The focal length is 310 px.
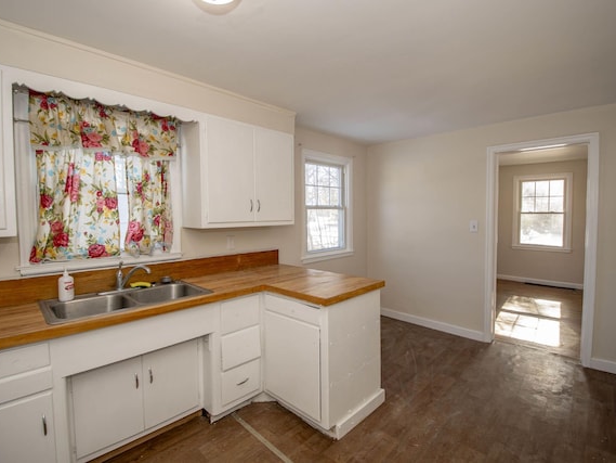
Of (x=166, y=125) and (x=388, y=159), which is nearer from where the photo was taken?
(x=166, y=125)

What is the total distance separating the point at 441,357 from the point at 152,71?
134 inches

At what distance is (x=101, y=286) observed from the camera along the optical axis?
2.07 m

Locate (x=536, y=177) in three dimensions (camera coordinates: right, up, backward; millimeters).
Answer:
(4358, 1029, -5926)

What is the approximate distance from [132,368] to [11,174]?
1.21 m

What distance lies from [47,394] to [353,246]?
3.31 m

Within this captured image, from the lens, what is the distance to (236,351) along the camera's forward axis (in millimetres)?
2137

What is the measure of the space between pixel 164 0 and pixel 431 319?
12.7 ft

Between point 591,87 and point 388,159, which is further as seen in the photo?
point 388,159

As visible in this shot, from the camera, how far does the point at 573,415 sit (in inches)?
84.0

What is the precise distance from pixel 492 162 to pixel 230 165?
2720mm

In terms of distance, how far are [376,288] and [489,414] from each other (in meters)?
1.17

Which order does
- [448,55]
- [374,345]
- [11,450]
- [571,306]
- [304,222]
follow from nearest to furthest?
[11,450] < [448,55] < [374,345] < [304,222] < [571,306]

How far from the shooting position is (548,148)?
10.1 feet

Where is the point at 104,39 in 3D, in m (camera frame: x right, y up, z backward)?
(-1.14, 1.07, -1.78)

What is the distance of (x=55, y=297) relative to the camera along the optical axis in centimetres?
190

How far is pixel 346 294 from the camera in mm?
1960

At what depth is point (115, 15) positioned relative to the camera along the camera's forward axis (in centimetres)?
156

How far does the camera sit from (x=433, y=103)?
2700 mm

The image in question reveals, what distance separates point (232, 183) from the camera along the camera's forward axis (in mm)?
2465

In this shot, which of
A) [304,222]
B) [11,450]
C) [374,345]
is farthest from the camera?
[304,222]

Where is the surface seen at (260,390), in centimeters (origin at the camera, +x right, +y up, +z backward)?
(-34, -116, -229)
